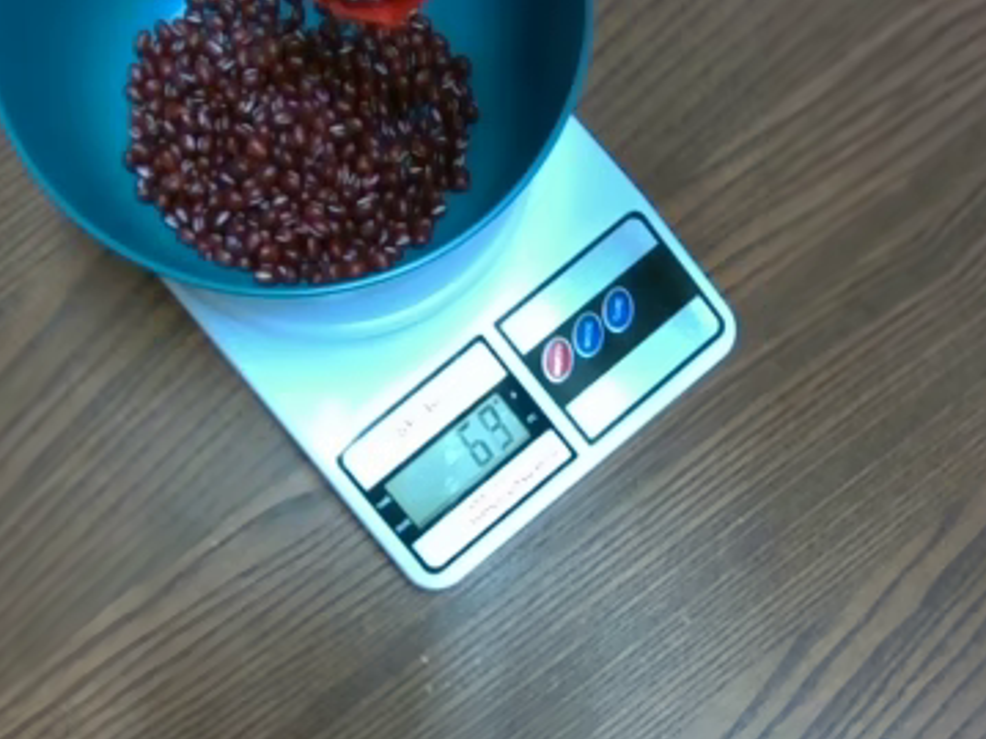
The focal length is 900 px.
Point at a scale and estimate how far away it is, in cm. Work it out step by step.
Position in the image: (462, 380)
Edge pixels: (300, 443), (625, 177)
Size in the image = √((625 − 300)² + (443 − 177)²) = 420 px
Actual size ≈ 15.1 cm
Distance from the camera = focal length × actual size / size in the image = 900 × 15.1 / 420 = 32.4 cm
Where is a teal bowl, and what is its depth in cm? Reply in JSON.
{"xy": [53, 39], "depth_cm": 26.2}
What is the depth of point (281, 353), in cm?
31.0
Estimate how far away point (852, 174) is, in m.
0.348
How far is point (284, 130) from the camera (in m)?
0.292
